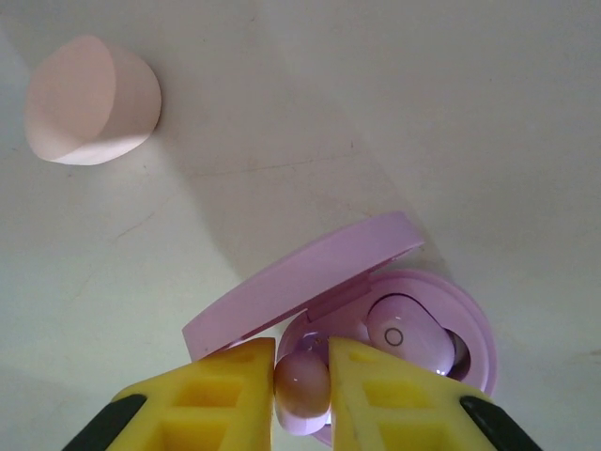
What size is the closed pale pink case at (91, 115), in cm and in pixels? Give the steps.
Real size ≈ 4.8 cm
Endpoints: (85, 164), (101, 40)
Size in pixels = √((101 - 85)² + (164 - 40)²) = 125 px
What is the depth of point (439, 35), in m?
0.099
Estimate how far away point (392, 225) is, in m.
0.070
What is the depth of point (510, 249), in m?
0.093
